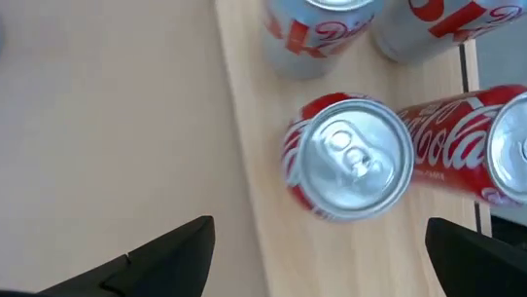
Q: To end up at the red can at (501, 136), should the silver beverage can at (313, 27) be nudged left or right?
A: Right.
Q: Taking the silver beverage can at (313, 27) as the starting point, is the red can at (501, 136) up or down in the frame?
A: Down.
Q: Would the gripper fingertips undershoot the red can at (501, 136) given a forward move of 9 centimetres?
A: No.
